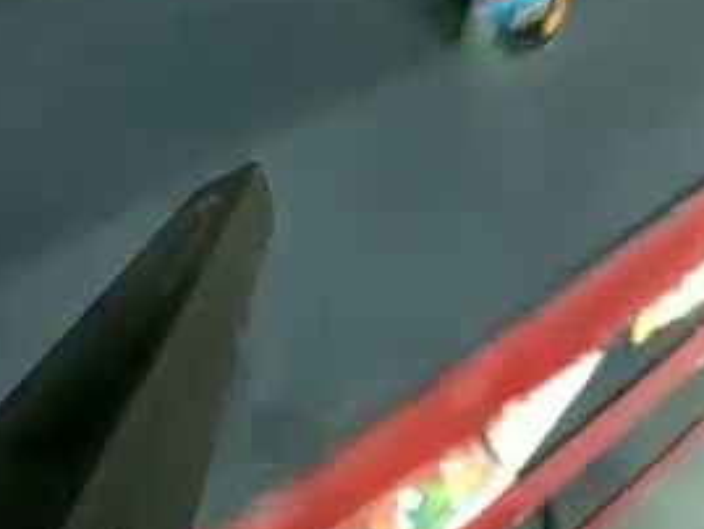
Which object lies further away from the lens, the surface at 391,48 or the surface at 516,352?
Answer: surface at 391,48
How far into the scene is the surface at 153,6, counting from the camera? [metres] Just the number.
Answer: 0.467
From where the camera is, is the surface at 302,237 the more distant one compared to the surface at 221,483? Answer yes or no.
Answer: Yes.
